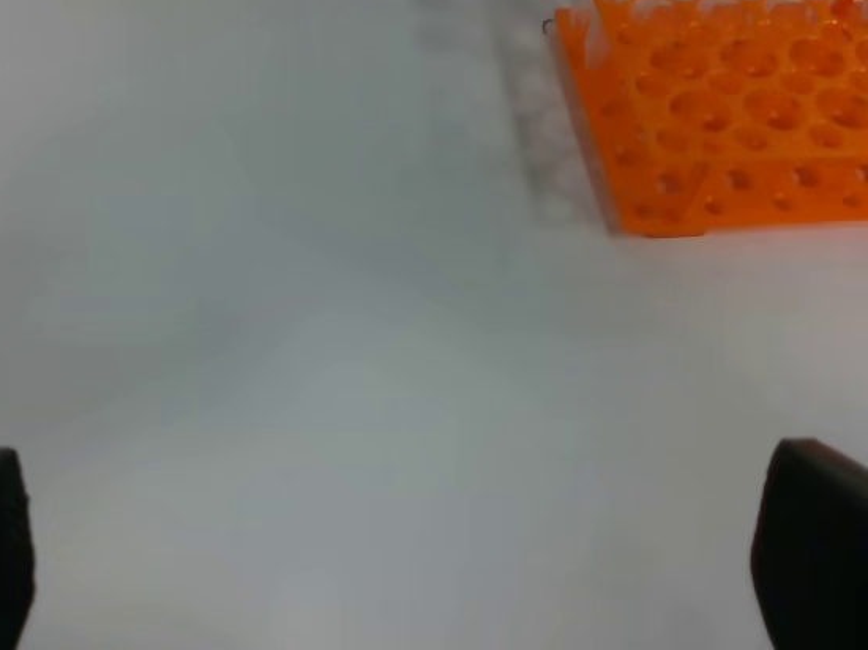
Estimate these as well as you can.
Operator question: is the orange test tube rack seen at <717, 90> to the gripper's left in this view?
no

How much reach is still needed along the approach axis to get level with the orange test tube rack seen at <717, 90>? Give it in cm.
39.0

